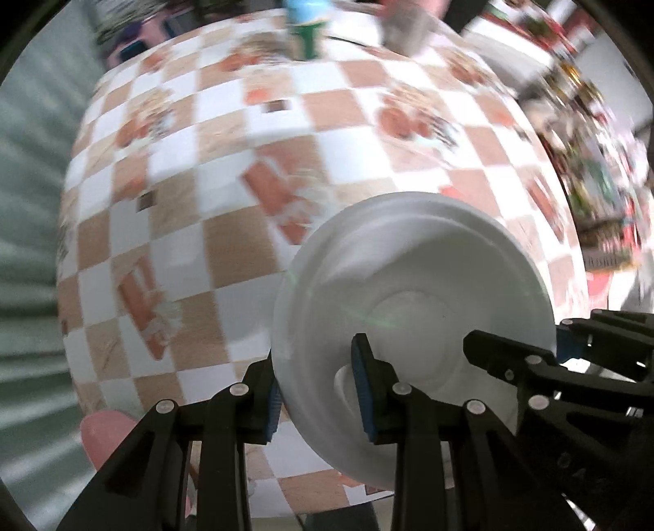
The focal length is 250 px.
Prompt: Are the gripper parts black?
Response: Yes, they are black.

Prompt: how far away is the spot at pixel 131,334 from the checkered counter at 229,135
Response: It comes to 24.0 centimetres.

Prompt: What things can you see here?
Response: I can see a white bowl on a table with a checkered cover, black gripper parts, a corrugated grey surface on the left and some clutter in the background.

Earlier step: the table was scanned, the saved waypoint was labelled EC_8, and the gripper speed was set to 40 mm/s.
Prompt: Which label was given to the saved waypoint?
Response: The saved waypoint was labelled EC_8.

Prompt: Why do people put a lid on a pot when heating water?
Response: A lid keeps the heat in, so the water boils sooner.

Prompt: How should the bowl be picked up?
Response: Grip it gently by the rim.

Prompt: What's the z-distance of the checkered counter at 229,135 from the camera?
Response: Depth: 23.1 centimetres.

